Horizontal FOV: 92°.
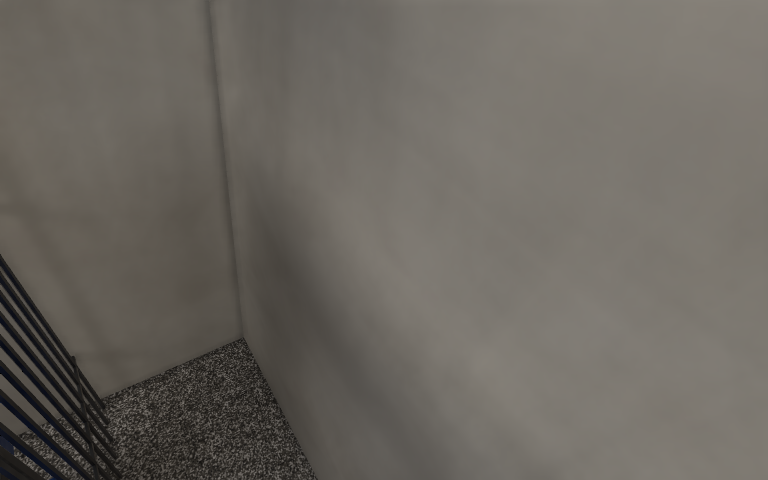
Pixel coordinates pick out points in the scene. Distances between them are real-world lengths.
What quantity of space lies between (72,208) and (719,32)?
1447 millimetres

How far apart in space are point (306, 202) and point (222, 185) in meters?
0.657

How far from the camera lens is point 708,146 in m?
0.277

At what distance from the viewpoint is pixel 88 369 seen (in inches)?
60.74

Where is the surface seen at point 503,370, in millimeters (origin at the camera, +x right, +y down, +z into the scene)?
(165, 180, 517)

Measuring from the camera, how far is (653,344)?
34.9cm

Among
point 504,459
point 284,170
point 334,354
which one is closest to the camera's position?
point 504,459

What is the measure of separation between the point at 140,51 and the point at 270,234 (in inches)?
22.94

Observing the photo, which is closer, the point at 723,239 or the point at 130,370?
the point at 723,239

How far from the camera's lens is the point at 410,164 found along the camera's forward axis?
1.789 ft

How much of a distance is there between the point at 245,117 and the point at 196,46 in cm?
24.8

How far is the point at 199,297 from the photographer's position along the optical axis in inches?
65.42

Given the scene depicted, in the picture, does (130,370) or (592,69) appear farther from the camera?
(130,370)

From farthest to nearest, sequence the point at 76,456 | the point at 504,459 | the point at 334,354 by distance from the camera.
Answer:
the point at 76,456 → the point at 334,354 → the point at 504,459

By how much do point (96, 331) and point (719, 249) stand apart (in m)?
1.830

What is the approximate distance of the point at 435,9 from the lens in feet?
1.419

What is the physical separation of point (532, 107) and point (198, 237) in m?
1.394

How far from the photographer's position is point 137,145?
3.657 ft

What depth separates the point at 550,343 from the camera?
1.446 ft

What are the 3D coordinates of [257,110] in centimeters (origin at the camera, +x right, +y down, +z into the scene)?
(-32.1, -32.9, 94.8)

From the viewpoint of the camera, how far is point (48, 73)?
89.6 cm

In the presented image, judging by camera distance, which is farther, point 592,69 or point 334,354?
point 334,354

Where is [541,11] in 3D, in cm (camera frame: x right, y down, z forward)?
(14.4, -20.9, 34.2)
